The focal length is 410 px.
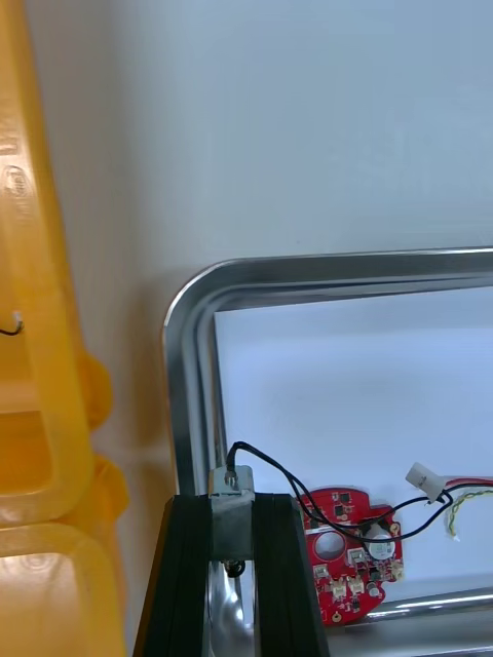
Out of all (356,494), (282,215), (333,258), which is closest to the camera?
(333,258)

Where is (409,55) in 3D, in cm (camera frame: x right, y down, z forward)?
(8.5, -12.9, 19.5)

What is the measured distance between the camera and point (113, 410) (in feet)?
0.74

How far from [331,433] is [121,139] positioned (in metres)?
0.20

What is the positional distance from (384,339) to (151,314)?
0.13 meters

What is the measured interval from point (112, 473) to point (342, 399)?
0.451ft

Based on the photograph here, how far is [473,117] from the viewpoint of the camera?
204mm

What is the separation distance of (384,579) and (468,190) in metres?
0.24

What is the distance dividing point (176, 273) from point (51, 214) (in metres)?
0.08

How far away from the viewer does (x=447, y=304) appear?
0.22 metres

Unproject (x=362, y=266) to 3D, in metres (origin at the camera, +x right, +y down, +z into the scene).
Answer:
(0.058, -0.024, 0.187)

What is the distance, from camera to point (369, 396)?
0.23m

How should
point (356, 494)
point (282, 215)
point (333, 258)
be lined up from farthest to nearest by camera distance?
1. point (356, 494)
2. point (282, 215)
3. point (333, 258)

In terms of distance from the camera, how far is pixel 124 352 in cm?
21.9

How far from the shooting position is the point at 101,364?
0.22 m

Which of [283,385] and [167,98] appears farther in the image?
[283,385]

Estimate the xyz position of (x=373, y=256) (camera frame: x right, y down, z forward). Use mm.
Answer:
(63, -29, 186)

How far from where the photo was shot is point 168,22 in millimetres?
185

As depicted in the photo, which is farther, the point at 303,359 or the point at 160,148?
the point at 303,359

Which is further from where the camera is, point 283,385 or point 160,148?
point 283,385

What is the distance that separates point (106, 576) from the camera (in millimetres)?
171

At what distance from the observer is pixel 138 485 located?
0.24 m

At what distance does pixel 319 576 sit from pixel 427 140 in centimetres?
25.8
